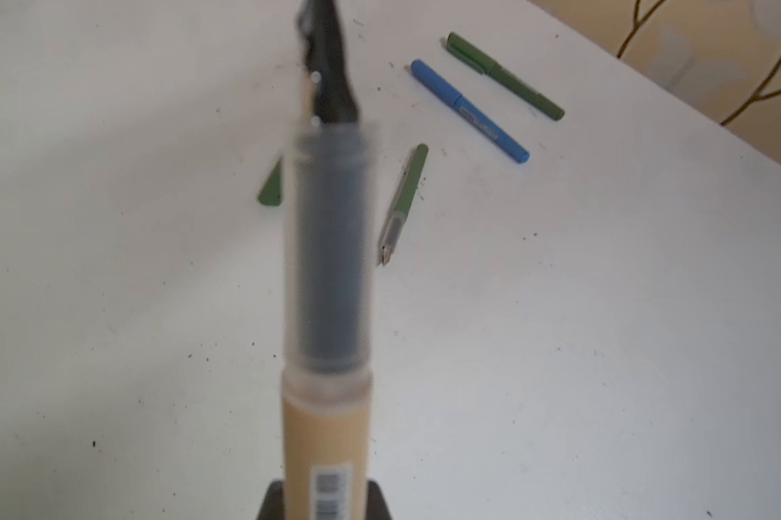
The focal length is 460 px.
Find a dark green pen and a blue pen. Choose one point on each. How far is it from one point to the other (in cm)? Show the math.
Dark green pen: at (459, 48), depth ≈ 46.3 cm
Blue pen: at (423, 73), depth ≈ 43.2 cm
Gap in the image plane ≈ 5.6 cm
Depth gap = 46.3 − 43.2 = 3.1 cm
Straight-line distance = √(gap in the image plane² + depth gap²) = √(5.6² + 3.1²) = 6.4 cm
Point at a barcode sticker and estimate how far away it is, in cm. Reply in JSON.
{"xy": [332, 480], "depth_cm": 5.6}
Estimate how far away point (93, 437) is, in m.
0.24
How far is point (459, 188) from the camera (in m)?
0.37
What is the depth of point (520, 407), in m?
0.28
